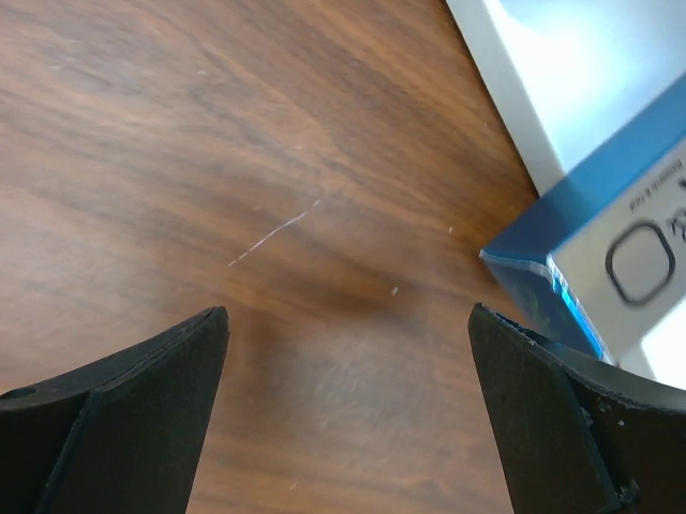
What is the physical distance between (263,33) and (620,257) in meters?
0.151

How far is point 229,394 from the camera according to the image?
180 mm

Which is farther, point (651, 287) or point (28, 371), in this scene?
point (28, 371)

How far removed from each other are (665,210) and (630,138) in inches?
1.51

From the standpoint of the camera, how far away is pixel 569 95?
6.50 inches

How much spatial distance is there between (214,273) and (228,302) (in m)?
0.013

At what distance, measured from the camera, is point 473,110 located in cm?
18.6

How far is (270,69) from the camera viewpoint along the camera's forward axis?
16.6 centimetres

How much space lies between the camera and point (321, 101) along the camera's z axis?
171 mm

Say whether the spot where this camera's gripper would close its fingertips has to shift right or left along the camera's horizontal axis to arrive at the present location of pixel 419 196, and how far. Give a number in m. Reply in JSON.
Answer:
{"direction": "right", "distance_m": 0.031}

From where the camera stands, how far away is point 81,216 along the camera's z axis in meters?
0.159

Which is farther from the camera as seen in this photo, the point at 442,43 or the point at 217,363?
the point at 442,43

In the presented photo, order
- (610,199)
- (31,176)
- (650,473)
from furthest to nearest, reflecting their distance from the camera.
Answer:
(31,176)
(610,199)
(650,473)

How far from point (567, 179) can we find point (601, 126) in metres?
0.028

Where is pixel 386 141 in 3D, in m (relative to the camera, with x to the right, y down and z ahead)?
(0.015, -0.052, 0.180)

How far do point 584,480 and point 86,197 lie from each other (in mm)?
177

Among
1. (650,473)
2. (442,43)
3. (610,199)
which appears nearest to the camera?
(650,473)

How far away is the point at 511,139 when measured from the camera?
0.629 ft

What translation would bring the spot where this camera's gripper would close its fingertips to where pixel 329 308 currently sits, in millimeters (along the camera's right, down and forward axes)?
(-8, 2, 35)

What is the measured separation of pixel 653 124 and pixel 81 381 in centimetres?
19.4

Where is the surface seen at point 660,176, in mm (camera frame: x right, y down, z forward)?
(98, -28, 132)

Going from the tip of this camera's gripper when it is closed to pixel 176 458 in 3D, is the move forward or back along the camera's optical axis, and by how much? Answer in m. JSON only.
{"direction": "back", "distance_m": 0.043}

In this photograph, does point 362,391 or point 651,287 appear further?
point 362,391

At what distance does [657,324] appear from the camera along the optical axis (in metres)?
0.138

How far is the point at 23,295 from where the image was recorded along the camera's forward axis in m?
0.158

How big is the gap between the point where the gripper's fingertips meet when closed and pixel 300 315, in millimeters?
39

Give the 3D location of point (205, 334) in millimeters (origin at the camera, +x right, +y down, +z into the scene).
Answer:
(-44, 21, 127)
